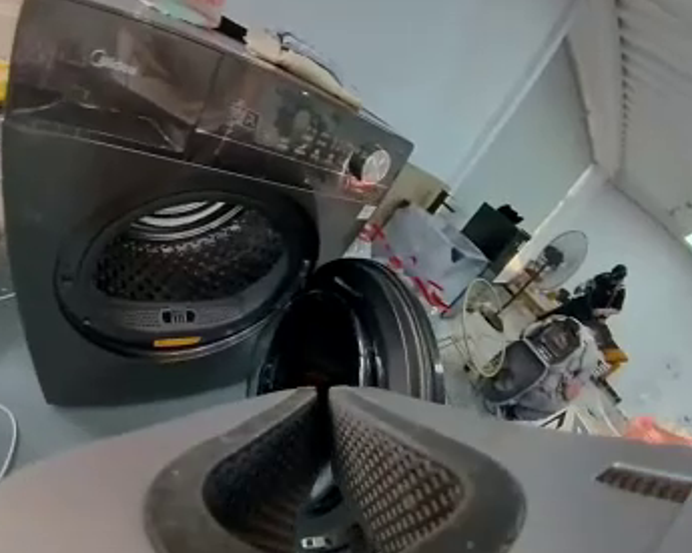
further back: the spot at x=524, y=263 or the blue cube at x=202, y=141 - no blue cube in this image
